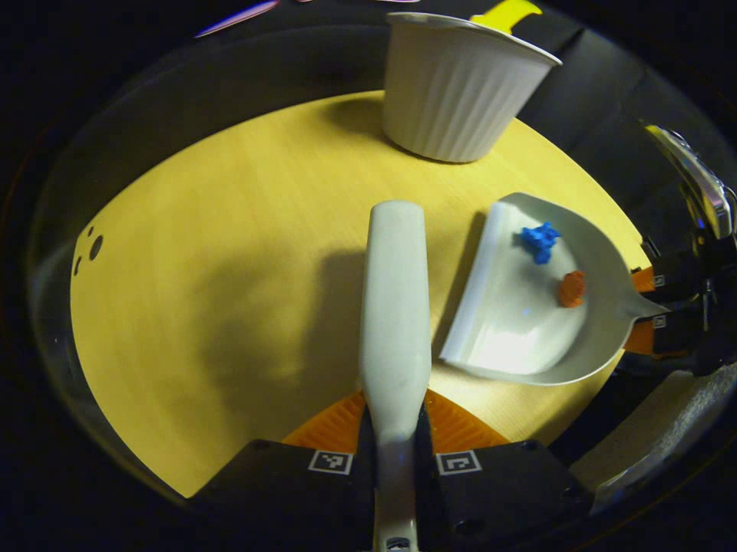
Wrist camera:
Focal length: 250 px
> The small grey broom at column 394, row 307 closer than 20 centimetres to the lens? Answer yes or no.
Yes
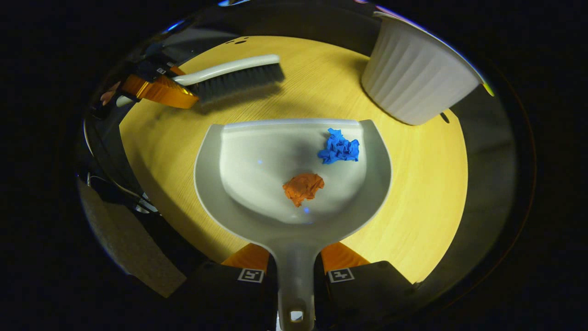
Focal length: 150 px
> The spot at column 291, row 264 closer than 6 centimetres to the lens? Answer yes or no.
No
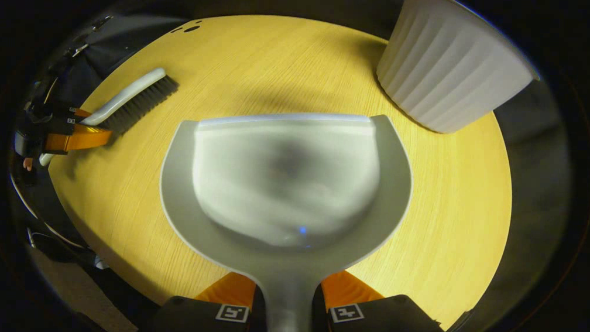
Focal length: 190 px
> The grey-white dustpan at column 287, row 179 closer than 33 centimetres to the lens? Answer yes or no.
Yes
